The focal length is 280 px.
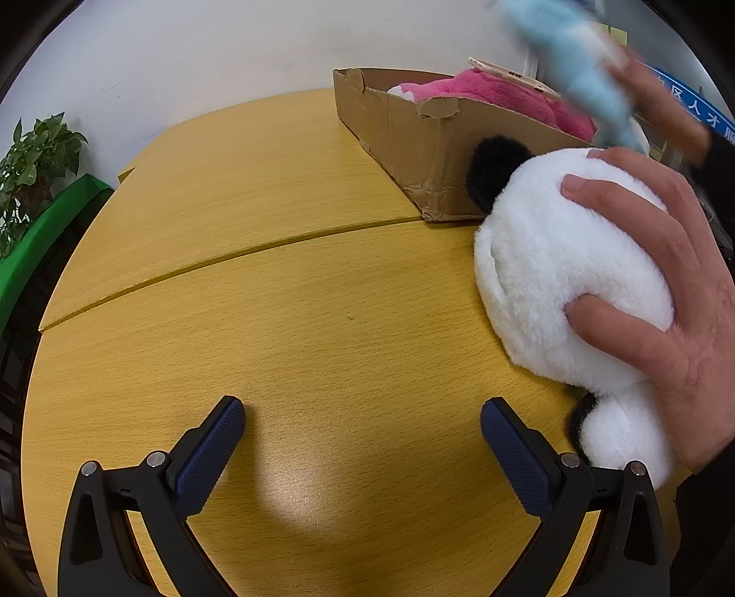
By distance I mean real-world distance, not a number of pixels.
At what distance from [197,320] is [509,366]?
170mm

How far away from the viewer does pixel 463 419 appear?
112mm

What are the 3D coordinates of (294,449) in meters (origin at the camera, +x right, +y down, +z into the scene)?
(-0.028, 0.055, 0.105)

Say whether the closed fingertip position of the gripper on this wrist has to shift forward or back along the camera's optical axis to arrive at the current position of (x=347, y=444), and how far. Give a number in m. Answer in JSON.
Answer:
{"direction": "back", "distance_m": 0.024}

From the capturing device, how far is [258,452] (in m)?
0.103

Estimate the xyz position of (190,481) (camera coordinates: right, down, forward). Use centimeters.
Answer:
(-5.0, 4.8, 6.1)

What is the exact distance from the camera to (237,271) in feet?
0.538

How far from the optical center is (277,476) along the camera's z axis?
0.321 ft

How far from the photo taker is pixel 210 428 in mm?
82

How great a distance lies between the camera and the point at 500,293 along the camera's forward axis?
4.76 inches

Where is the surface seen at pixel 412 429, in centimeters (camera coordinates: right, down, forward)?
(2.1, 4.8, 11.0)

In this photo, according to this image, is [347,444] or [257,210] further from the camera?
[257,210]

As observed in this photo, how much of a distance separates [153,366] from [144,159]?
1.707 feet

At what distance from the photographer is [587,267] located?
0.079m

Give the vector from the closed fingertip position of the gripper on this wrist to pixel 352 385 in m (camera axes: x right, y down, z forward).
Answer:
(-0.004, -0.004, -0.008)

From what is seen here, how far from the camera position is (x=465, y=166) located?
151 mm

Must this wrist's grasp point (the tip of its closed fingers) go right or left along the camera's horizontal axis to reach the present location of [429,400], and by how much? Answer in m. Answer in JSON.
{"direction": "right", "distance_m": 0.030}

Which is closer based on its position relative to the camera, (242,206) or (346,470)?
(346,470)

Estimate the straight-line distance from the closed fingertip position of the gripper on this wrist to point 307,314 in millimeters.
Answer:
48

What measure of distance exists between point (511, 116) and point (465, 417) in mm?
169

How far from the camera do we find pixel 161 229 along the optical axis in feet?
0.649

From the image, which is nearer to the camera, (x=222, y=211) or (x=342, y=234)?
(x=342, y=234)

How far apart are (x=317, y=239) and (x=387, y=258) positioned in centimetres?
4.9

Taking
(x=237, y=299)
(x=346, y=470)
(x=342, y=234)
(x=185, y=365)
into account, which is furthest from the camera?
(x=342, y=234)

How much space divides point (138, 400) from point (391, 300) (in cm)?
15.2

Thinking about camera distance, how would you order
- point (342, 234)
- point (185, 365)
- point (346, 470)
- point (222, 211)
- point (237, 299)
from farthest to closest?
point (222, 211) → point (342, 234) → point (237, 299) → point (185, 365) → point (346, 470)

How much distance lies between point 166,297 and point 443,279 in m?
0.176
